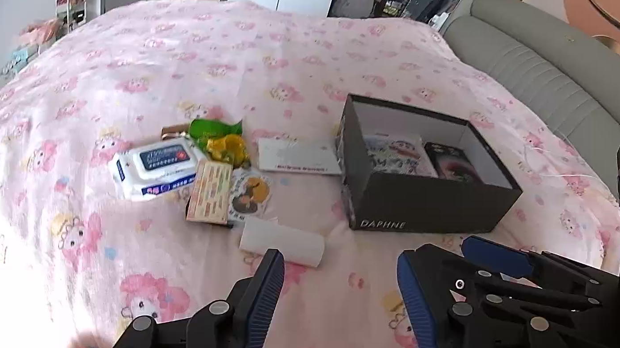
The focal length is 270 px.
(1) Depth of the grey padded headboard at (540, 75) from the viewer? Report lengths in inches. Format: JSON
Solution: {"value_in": 29.7}
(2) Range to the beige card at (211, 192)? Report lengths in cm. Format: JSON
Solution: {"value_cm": 34.3}
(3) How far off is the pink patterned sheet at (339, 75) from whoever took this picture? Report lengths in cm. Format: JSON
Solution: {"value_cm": 77.4}
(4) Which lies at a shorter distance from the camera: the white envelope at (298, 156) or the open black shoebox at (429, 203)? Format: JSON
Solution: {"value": "open black shoebox"}
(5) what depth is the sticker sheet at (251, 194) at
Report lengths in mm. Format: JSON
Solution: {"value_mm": 371}
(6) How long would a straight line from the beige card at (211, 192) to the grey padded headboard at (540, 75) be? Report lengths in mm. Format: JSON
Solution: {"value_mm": 1102}
